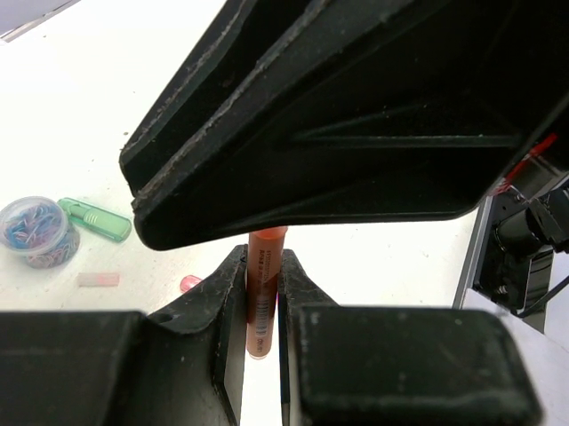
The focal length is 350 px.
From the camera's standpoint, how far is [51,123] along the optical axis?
1.434 feet

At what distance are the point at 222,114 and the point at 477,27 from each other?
0.049 m

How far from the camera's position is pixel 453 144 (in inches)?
3.03

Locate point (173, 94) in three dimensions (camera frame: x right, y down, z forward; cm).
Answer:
(-2.4, -2.8, 7.9)

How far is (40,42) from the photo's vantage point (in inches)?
19.24

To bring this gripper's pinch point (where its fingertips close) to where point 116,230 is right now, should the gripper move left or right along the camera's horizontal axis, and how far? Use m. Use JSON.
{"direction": "left", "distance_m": 0.173}

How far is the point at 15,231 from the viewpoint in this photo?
32.8 centimetres

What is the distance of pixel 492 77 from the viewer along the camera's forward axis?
69mm

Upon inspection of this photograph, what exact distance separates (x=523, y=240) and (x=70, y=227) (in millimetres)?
544

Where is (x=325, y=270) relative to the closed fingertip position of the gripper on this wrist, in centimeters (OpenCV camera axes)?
(6.5, 5.0, 28.3)

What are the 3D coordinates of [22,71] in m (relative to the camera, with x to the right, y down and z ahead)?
(-0.341, -0.194, 0.462)

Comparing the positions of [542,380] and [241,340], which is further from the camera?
[542,380]

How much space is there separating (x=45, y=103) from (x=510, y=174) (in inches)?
20.77

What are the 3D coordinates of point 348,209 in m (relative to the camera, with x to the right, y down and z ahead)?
(0.019, -0.002, 0.095)

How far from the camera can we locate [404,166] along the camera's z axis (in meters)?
0.089

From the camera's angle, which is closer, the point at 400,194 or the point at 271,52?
the point at 271,52

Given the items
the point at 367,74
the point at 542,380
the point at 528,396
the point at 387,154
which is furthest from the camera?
the point at 542,380

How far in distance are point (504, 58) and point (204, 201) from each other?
2.57 inches

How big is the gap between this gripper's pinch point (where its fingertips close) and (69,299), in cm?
30.1

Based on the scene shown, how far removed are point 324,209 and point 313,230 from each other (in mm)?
361

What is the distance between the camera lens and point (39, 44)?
48.7 cm

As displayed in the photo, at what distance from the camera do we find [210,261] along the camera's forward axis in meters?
0.406

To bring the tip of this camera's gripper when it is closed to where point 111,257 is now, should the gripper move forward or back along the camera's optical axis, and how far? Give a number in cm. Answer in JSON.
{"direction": "forward", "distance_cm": 23.3}

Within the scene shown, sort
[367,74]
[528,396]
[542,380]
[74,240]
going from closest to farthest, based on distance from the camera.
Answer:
[528,396], [367,74], [74,240], [542,380]

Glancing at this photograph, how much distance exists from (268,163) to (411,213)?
1.74 inches

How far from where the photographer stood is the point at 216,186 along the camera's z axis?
75mm

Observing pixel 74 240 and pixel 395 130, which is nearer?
pixel 395 130
